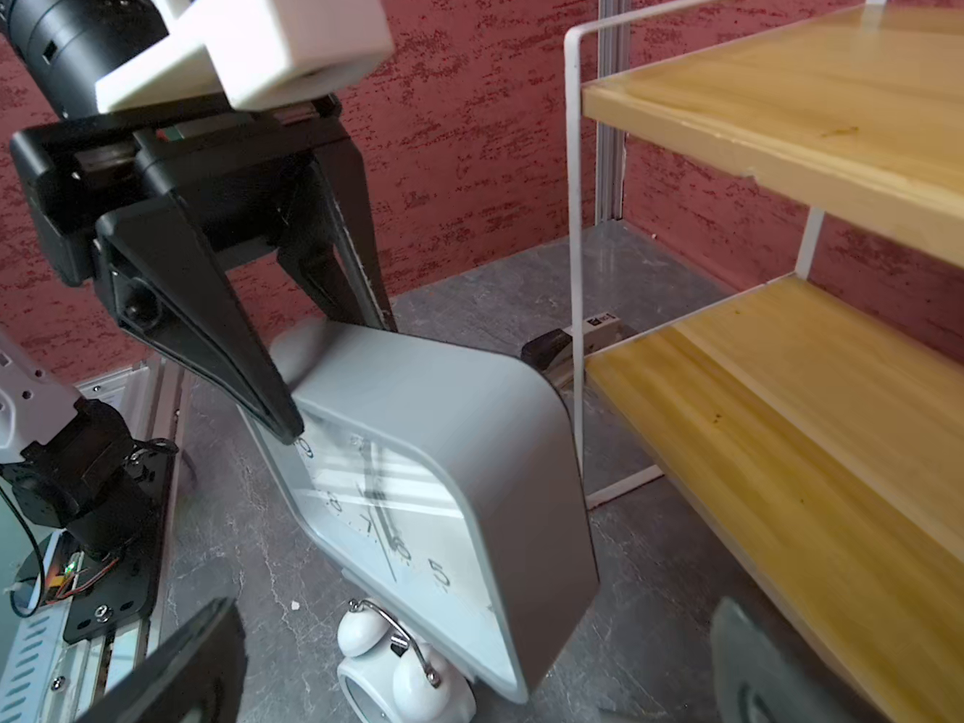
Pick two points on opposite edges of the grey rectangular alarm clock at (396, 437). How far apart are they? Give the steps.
True span ≈ 14.2 cm
Endpoints: (276, 339), (593, 598)
Span in the image = √((593 - 276)² + (598 - 339)²) = 409 px
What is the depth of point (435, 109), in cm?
70.7
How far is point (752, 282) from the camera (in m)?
0.659
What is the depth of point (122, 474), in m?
0.469
